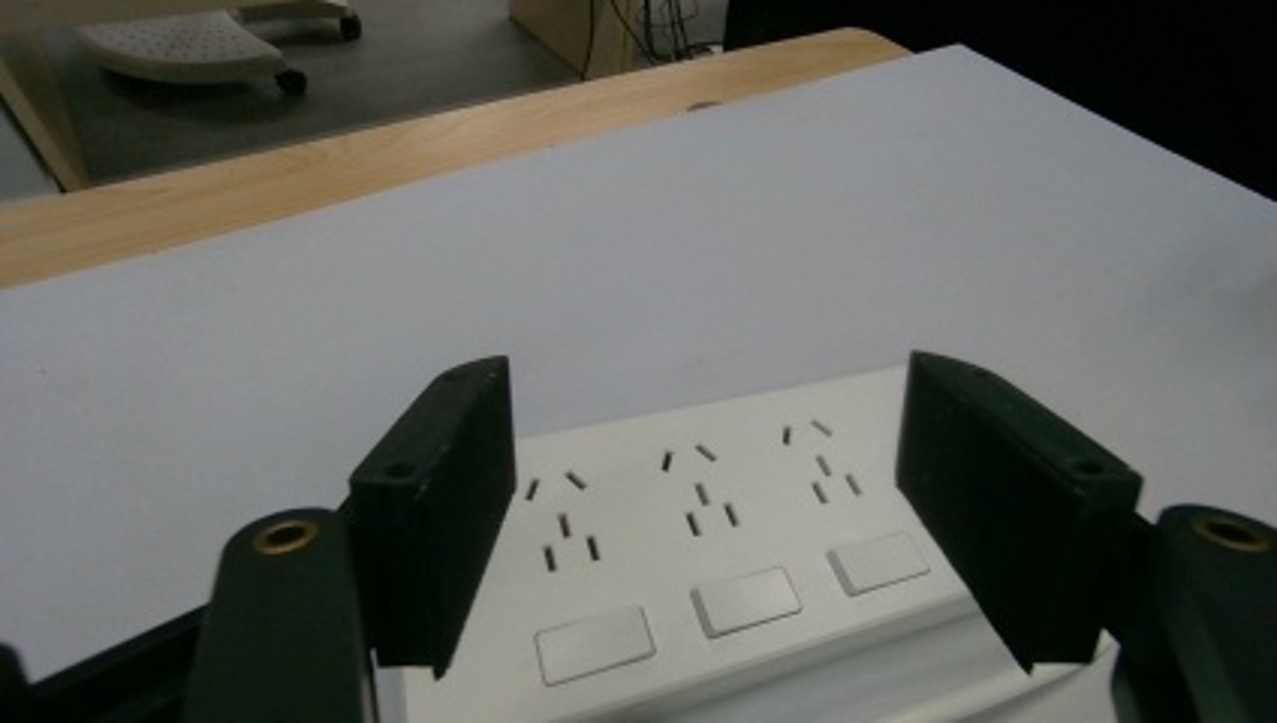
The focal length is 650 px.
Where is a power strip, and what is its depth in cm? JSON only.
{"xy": [715, 555], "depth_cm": 19.0}
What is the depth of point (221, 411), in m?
0.235
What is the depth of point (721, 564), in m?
0.188
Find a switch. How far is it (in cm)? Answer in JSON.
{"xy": [597, 643], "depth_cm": 17.0}
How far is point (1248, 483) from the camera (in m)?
0.263
